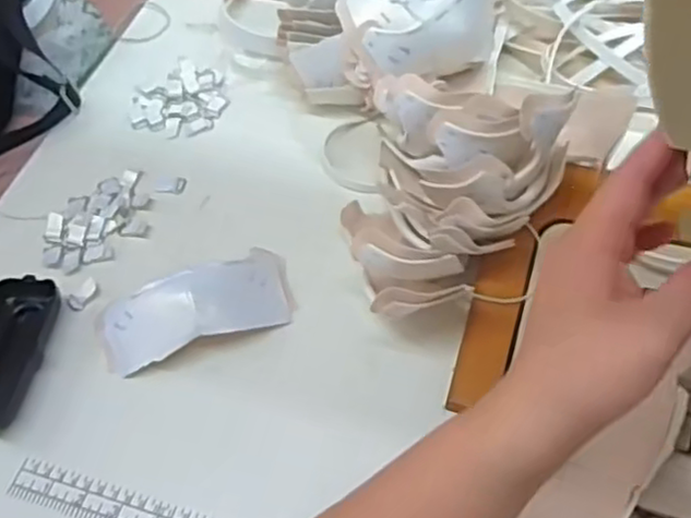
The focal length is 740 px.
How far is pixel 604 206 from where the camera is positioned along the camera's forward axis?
30.6 cm

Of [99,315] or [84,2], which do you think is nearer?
[99,315]

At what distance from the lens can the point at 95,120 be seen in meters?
0.668

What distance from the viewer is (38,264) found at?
0.572 meters

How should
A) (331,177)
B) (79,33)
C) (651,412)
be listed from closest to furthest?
(651,412) → (331,177) → (79,33)

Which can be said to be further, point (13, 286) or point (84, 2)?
point (84, 2)

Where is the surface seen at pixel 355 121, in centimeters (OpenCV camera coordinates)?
(0.9, -11.9, 64.0)

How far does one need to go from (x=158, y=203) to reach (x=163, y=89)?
0.129 metres

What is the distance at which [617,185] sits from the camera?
12.17 inches

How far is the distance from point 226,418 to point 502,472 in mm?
237

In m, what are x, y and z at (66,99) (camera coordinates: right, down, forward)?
(-0.247, -0.141, 0.655)

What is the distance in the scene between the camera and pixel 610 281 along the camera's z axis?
291 millimetres

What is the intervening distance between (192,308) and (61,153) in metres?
0.238

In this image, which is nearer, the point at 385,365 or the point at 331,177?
the point at 385,365

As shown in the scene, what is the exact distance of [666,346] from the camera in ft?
0.898

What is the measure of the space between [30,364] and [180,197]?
0.569ft

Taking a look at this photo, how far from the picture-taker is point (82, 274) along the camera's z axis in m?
0.571

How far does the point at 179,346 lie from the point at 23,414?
0.114 m

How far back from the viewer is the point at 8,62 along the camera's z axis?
2.360ft

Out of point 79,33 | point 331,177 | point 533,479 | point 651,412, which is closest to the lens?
point 533,479

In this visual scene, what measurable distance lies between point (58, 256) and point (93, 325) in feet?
0.243

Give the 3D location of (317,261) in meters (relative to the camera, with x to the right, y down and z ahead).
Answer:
(-0.021, 0.001, 0.564)

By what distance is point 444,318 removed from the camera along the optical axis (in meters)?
0.519
